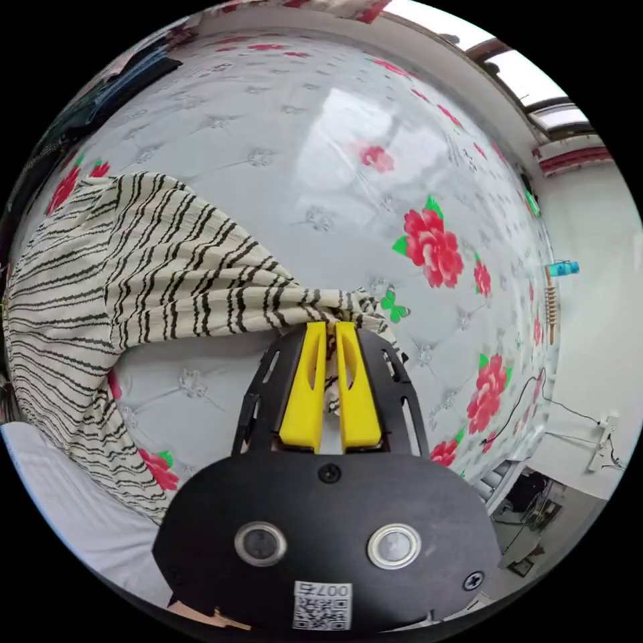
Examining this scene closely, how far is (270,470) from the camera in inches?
1.76

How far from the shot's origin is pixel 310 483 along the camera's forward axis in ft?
0.137

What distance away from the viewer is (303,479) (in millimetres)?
43

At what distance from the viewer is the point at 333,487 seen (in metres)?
0.041

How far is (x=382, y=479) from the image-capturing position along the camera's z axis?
4.2cm
